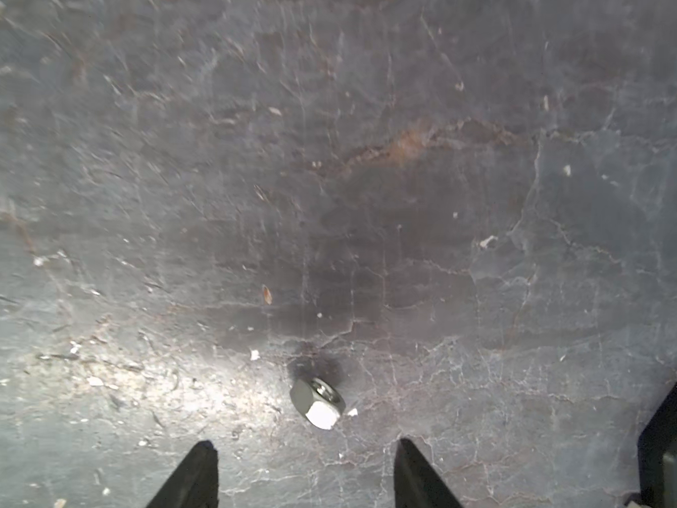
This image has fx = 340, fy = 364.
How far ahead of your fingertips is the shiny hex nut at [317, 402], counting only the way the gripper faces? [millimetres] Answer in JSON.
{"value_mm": 33}
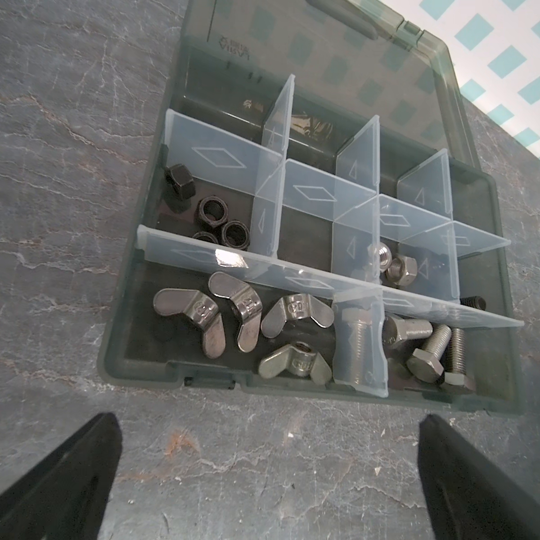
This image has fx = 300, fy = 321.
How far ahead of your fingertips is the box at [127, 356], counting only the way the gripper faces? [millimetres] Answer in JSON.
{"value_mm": 76}
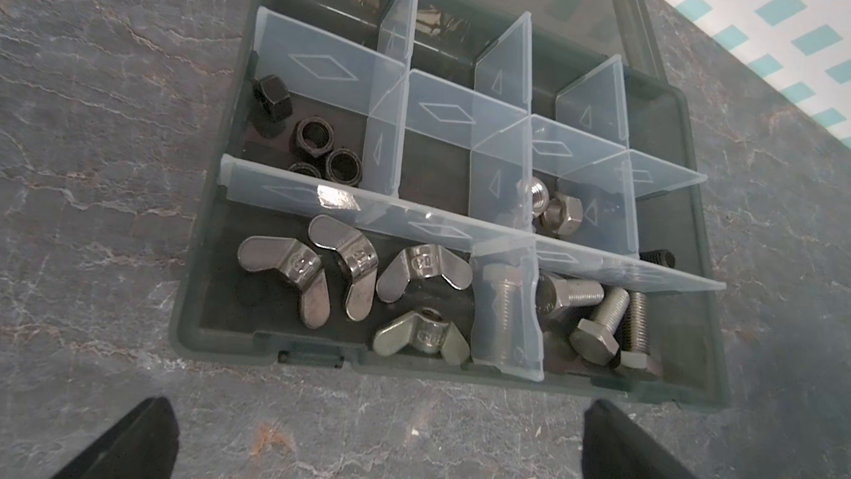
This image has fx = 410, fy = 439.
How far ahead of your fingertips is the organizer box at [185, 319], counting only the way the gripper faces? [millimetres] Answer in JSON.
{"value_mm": 53}
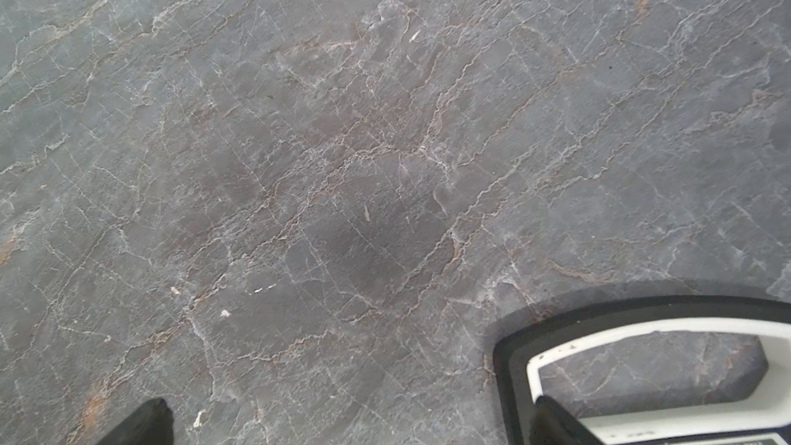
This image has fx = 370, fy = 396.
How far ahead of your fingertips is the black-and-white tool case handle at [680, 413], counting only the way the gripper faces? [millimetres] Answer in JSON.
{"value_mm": 39}
